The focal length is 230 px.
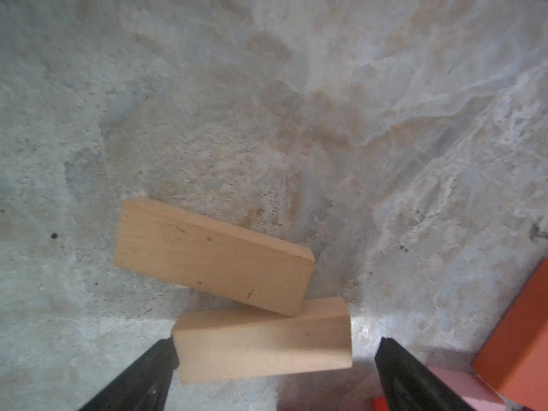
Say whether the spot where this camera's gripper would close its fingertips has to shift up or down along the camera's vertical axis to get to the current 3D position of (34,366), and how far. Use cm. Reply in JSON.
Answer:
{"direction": "down", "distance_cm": 1.8}

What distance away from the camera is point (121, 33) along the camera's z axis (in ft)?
0.289

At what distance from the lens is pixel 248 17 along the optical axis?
87mm

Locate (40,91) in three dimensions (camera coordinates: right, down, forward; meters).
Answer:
(-0.088, -0.040, 0.091)

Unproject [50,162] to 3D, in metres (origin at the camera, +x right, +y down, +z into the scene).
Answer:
(-0.090, -0.016, 0.095)

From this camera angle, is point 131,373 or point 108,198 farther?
point 108,198

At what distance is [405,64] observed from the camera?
0.290 feet

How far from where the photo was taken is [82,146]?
0.094 m

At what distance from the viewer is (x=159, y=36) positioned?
8.8cm

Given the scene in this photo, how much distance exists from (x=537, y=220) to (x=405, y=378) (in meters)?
0.087

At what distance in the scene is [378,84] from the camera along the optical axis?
0.090m

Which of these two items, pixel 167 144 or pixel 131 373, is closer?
pixel 131 373

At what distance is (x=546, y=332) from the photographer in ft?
0.299

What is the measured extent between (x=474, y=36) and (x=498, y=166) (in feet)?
0.156

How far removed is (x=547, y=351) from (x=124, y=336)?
187 millimetres

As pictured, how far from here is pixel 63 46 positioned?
0.291 ft

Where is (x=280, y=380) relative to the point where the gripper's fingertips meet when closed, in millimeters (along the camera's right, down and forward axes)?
(2, 26, 19)

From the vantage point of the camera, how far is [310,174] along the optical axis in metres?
0.095

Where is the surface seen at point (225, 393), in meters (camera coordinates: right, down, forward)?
(-0.024, 0.088, 0.112)

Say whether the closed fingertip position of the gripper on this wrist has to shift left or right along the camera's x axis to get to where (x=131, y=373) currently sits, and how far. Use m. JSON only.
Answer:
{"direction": "left", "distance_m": 0.047}

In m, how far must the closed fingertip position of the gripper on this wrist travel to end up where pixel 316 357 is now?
0.017

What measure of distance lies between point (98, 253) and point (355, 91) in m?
0.124

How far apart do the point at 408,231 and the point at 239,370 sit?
3.57 inches

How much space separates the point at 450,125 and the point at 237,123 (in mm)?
84
